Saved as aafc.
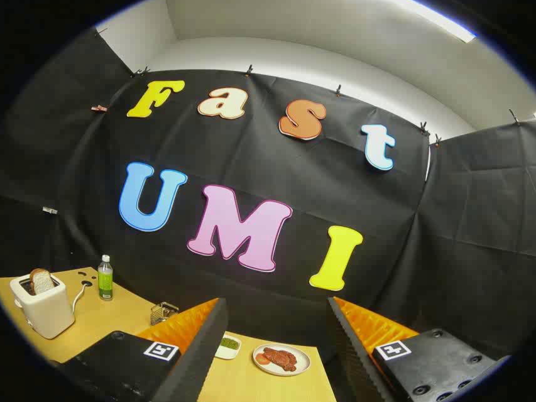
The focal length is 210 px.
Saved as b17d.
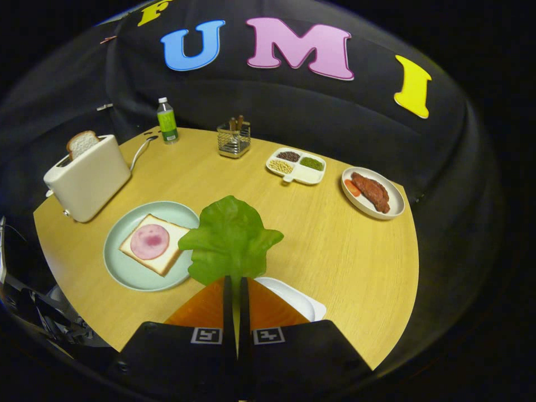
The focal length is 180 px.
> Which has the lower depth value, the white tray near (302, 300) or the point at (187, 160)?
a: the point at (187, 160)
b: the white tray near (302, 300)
b
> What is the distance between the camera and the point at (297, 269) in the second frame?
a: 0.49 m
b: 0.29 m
b
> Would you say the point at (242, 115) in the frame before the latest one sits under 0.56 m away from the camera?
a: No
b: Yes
a
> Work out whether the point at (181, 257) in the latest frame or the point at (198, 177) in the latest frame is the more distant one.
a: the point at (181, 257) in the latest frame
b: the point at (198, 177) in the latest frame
b
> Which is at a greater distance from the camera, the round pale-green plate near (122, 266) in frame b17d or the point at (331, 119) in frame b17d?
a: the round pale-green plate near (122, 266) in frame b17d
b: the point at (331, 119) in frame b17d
b
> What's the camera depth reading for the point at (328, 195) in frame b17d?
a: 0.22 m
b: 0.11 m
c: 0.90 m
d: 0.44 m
d
